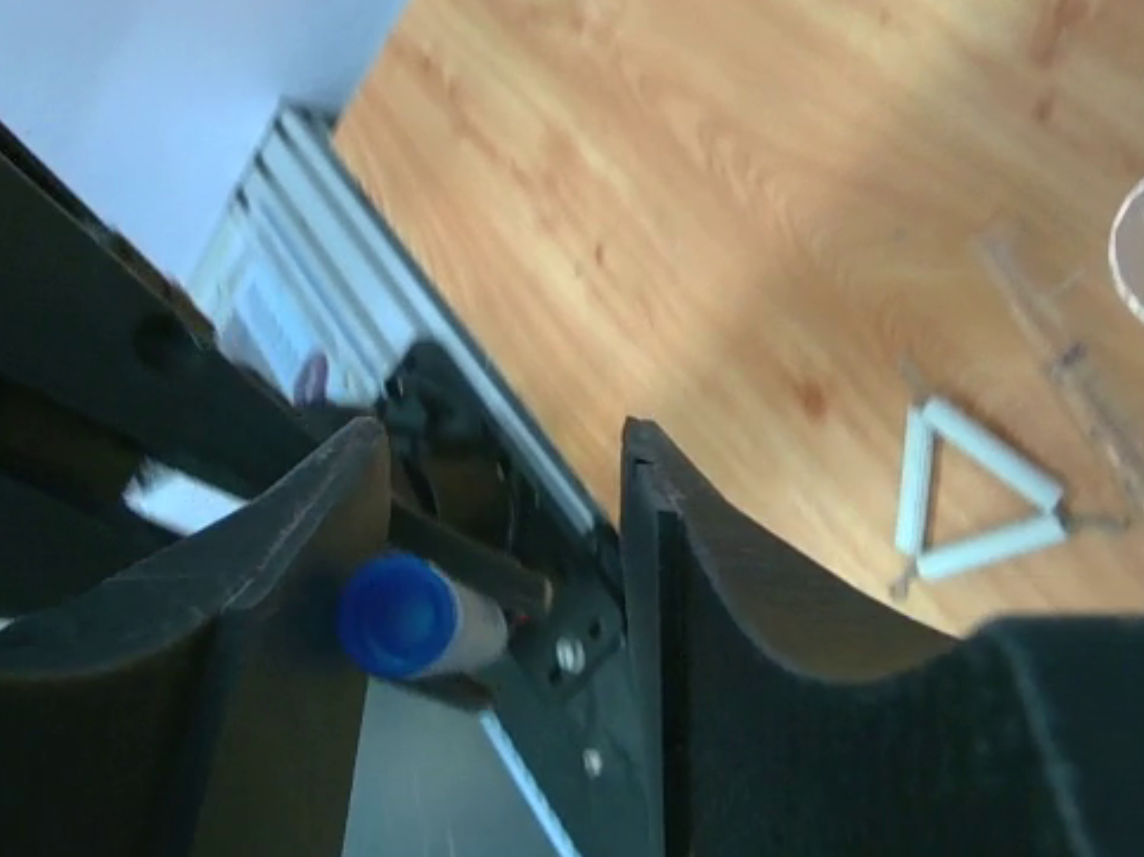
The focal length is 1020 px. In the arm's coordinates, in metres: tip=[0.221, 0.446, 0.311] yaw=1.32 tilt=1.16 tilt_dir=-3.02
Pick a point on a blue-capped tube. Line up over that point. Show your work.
Blue-capped tube: at (396, 616)
Where the gripper would land: (1043, 457)
Error right in the picture ≈ 0.015 m (measured parallel to the ground, though from here the point appears left of the landing spot)
Error up in the picture ≈ -0.020 m
Picture right, in the arm's axes = (cos(yaw), sin(yaw)) = (cos(1.32), sin(1.32)) = (0.248, 0.969)
Picture up, in the arm's axes = (-sin(yaw), cos(yaw)) = (-0.969, 0.248)
Move = error right × picture right + error up × picture up = 0.015 × (0.248, 0.969) + (-0.020) × (-0.969, 0.248) = (0.023, 0.010) m
Goal = tip + move = (0.221, 0.446) + (0.023, 0.010) = (0.244, 0.456) m
Length of the move = √(0.023² + 0.010²) = 0.025 m
Lined up before the move (within 0.02 m)? 0.025 ≥ 0.02, so no
